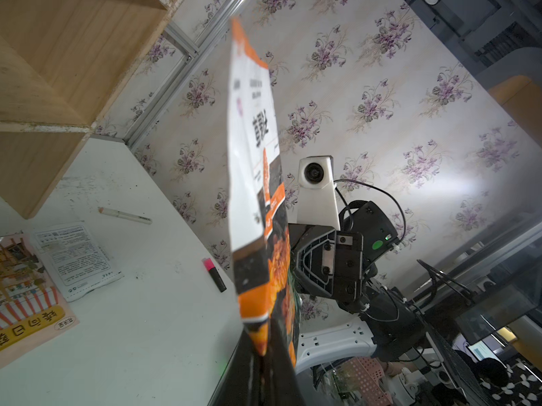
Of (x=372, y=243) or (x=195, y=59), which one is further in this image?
(x=195, y=59)

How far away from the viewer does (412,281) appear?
774 mm

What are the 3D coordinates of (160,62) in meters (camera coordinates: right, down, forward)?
(-0.354, -0.421, 0.711)

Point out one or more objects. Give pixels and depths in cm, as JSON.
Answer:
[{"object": "white leaflet", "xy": [77, 260], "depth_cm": 41.6}, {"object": "bag", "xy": [253, 176], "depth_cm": 7.5}, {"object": "pencil", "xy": [125, 215], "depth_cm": 57.1}, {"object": "pink-striped packet", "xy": [3, 299], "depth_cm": 30.9}]

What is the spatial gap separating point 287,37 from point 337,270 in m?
0.768

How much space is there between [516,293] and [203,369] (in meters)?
0.765

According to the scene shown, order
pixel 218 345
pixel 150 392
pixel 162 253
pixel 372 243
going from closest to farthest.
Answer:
pixel 372 243, pixel 150 392, pixel 218 345, pixel 162 253

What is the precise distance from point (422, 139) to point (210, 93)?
0.717m

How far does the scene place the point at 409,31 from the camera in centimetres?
69.3

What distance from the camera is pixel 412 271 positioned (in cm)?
77.1

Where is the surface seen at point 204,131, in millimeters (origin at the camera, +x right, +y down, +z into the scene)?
(-243, -247, 822)

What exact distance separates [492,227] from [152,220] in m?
1.021

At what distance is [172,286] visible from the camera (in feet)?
1.830

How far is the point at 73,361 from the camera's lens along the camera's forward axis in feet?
1.075

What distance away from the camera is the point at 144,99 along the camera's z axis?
781 mm

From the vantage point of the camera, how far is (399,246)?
768 millimetres

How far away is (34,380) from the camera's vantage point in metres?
0.287

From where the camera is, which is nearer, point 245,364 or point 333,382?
point 245,364
